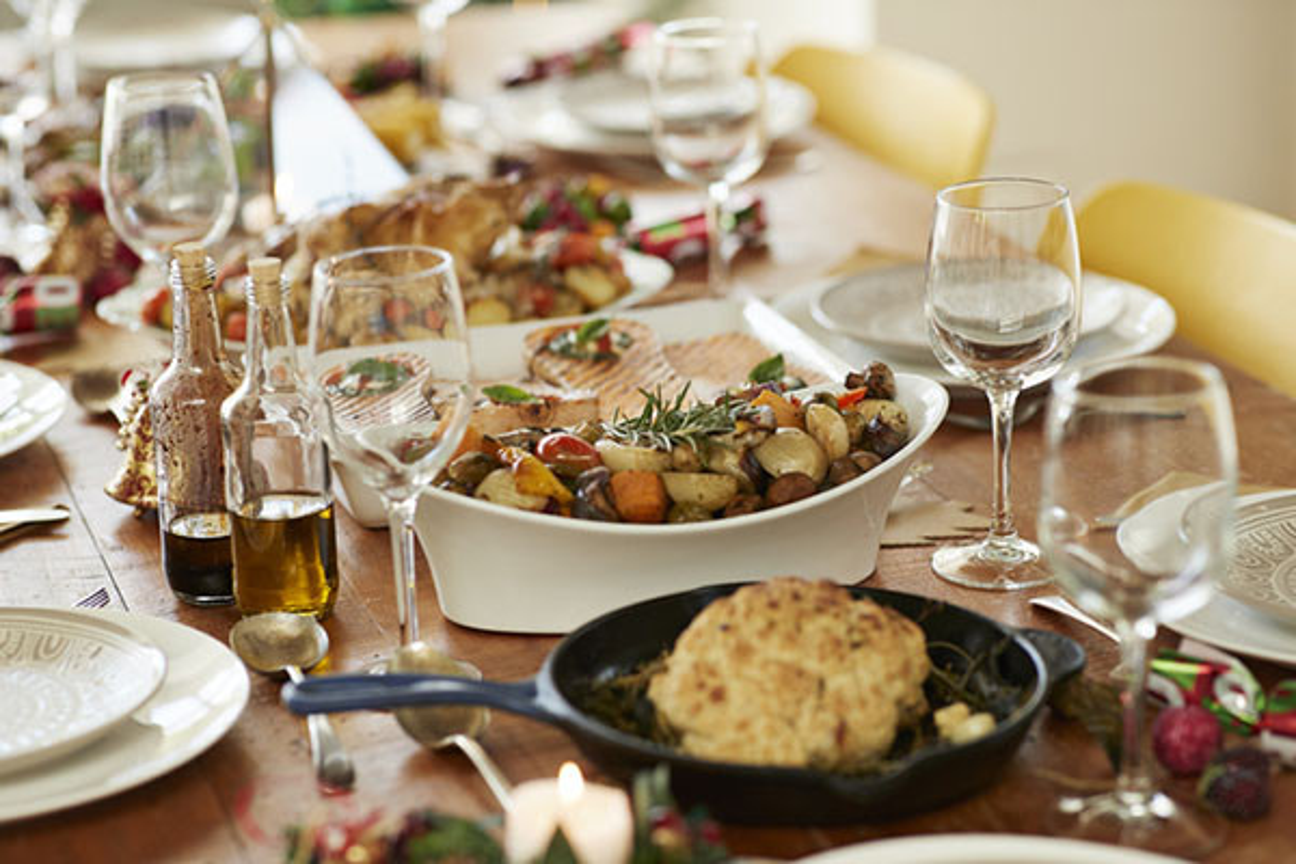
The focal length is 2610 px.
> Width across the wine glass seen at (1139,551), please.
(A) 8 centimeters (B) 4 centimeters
(A)
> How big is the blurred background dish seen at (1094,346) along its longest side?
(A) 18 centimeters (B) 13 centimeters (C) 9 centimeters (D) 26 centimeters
(D)
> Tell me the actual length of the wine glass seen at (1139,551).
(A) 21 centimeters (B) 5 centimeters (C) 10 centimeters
(A)
